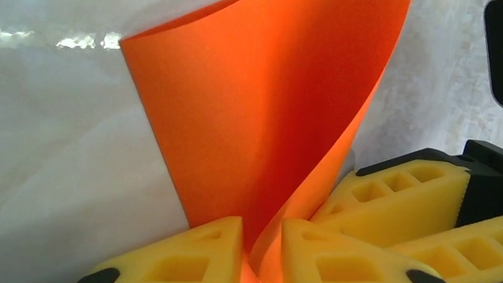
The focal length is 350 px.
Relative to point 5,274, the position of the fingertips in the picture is higher.
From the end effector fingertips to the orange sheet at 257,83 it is 0.04 metres.
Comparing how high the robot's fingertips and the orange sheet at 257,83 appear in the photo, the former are lower.
